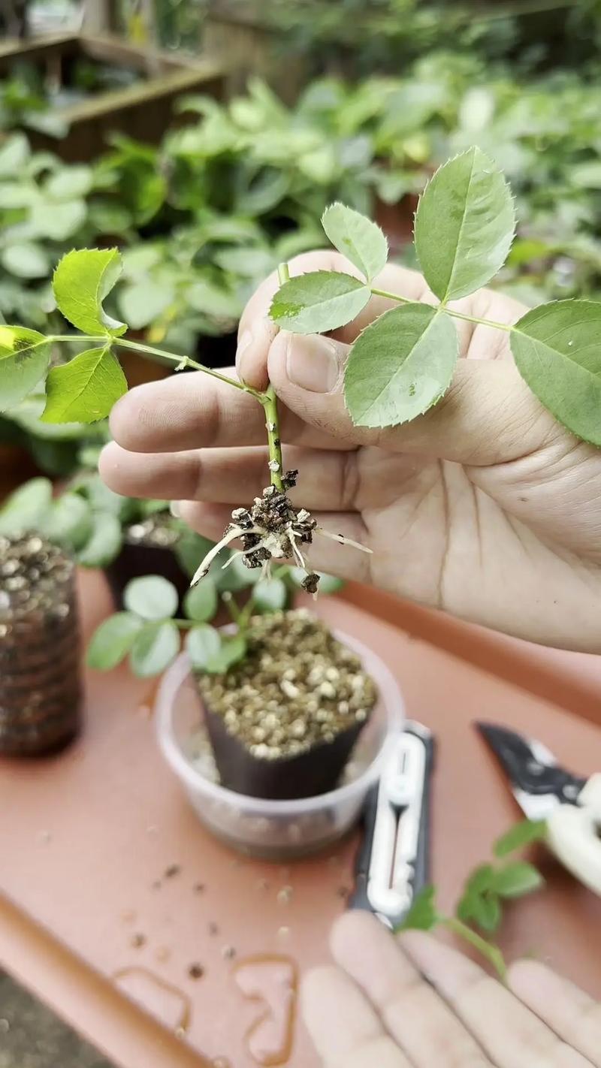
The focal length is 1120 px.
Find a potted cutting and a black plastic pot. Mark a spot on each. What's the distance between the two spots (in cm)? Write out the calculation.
Potted cutting: at (250, 677), depth ≈ 47.3 cm
Black plastic pot: at (284, 770), depth ≈ 44.3 cm
Gap in the image plane ≈ 3.6 cm
Depth gap = 47.3 − 44.3 = 3.0 cm
Straight-line distance = √(gap in the image plane² + depth gap²) = √(3.6² + 3.0²) = 4.7 cm
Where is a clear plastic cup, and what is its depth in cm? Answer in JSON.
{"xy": [273, 815], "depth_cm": 45.6}
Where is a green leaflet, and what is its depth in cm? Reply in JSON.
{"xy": [463, 225], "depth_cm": 29.9}
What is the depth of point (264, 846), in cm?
47.5
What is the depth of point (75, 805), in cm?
49.3
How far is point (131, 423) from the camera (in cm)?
35.5
